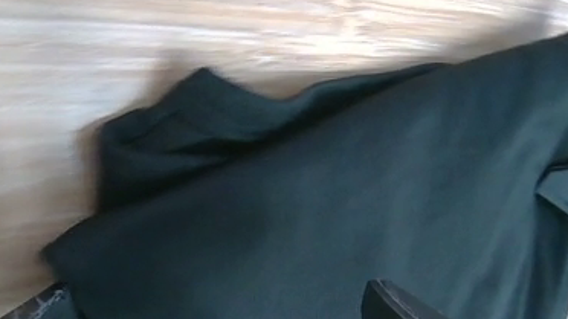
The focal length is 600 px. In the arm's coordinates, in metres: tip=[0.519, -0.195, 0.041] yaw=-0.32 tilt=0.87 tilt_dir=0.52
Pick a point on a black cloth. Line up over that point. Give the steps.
Black cloth: at (248, 225)
Spot straight below the gripper: (195, 269)
Gap right in the picture ≈ 0.017 m
Gap up in the picture ≈ 0.010 m
Picture right, in the arm's axes = (cos(yaw), sin(yaw)) = (cos(-0.32), sin(-0.32)) = (0.949, -0.315)
Picture up, in the arm's axes = (-sin(yaw), cos(yaw)) = (0.315, 0.949)
Move = gap right × picture right + gap up × picture up = 0.017 × (0.949, -0.315) + 0.010 × (0.315, 0.949) = (0.019, 0.004) m
Goal = tip + move = (0.519, -0.195) + (0.019, 0.004) = (0.538, -0.191) m
Distance to move = √(0.019² + 0.004²) = 0.019 m
Already lined up (within 0.02 m)? 0.019 < 0.02, so yes
